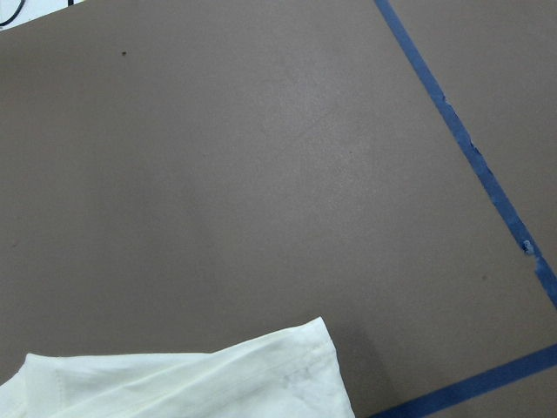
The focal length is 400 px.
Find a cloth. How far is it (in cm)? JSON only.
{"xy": [281, 374], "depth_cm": 23.9}
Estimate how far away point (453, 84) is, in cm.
29.5
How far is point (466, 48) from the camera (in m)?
0.304
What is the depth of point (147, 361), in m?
0.252
